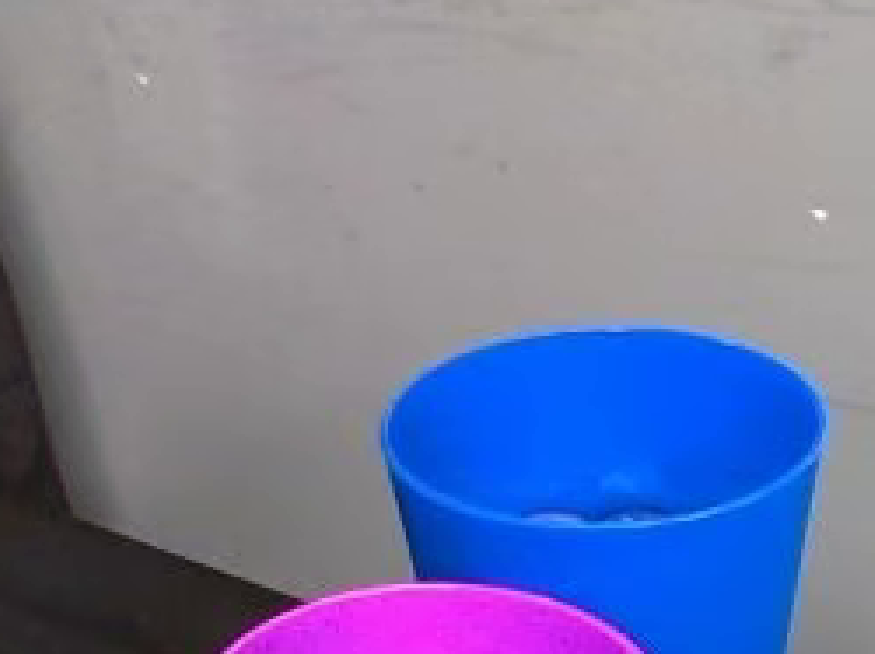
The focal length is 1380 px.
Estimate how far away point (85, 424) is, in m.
1.018
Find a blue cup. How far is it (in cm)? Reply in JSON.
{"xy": [617, 470], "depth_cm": 23.4}
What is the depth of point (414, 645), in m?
0.159
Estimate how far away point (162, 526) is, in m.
1.013
